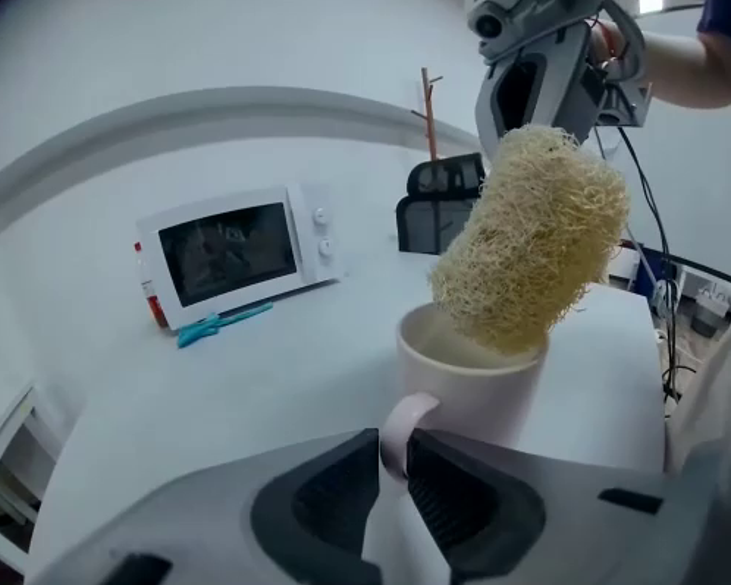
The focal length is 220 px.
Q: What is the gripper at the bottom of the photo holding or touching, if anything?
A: It has the handle of a pale pink mug between its jaws.
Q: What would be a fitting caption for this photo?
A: Robot grippers with a mug and loofah
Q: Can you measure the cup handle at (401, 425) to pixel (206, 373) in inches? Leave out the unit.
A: 11.5
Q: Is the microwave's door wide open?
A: No, the microwave's door is closed.
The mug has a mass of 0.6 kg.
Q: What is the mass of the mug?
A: The mug has a mass of 0.6 kg.
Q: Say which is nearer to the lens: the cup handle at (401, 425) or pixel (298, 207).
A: cup handle at (401, 425)
